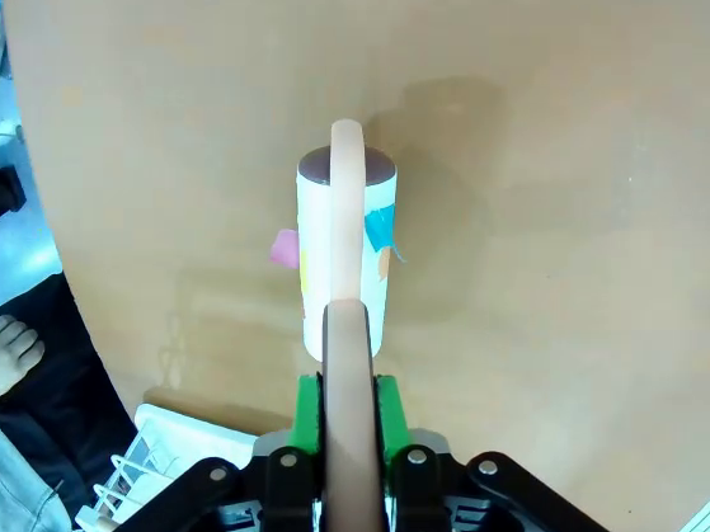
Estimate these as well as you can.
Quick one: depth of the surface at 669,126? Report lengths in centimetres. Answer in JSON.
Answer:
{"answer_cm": 17.1}
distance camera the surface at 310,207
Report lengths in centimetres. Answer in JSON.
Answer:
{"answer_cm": 16.4}
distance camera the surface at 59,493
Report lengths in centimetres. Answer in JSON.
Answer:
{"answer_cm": 51.8}
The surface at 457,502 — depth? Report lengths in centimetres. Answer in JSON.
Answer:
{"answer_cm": 9.5}
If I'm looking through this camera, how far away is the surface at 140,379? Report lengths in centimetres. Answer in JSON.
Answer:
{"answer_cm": 41.8}
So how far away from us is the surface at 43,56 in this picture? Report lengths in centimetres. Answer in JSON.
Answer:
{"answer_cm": 23.8}
